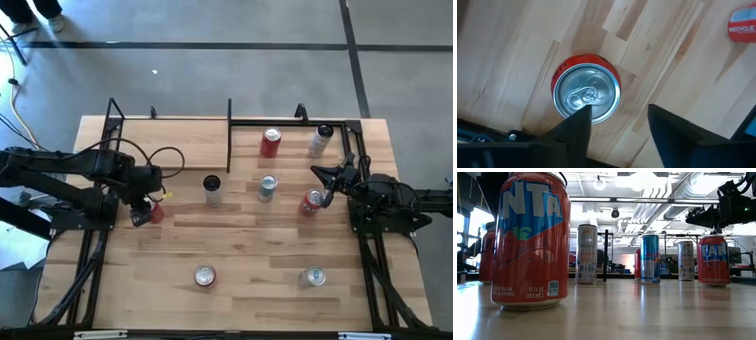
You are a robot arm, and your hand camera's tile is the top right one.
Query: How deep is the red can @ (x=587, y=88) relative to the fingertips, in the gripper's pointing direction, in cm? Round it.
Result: roughly 2 cm
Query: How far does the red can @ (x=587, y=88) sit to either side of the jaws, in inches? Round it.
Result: left: 1 in
